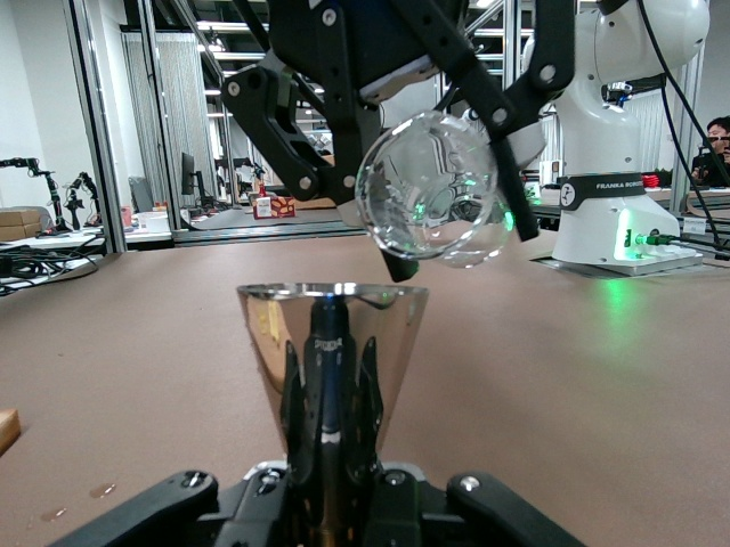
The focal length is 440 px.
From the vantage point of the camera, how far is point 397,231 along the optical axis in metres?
0.198

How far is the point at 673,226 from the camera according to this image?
701 mm

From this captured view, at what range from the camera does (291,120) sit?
23.9cm

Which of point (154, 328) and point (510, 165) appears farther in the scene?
point (154, 328)

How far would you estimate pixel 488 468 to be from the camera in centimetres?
24.2

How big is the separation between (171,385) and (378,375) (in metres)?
0.322

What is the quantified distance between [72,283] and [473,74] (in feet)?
2.919

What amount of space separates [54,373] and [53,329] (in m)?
0.170

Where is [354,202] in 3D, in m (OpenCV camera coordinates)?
(-0.007, -0.037, 0.214)

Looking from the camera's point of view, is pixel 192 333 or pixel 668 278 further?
pixel 668 278

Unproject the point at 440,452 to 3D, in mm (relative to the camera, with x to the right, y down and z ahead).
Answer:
(42, 103, 260)

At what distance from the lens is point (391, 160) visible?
0.628ft

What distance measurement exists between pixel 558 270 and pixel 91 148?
1151 millimetres

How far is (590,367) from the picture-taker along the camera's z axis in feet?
1.184

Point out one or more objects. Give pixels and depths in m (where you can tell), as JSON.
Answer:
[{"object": "glass", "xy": [438, 195]}, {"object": "shiny metal cone cup", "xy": [333, 324], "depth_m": 0.097}]

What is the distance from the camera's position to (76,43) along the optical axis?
3.527 feet

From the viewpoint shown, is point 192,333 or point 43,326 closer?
point 192,333

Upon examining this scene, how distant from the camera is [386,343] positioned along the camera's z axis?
104 millimetres
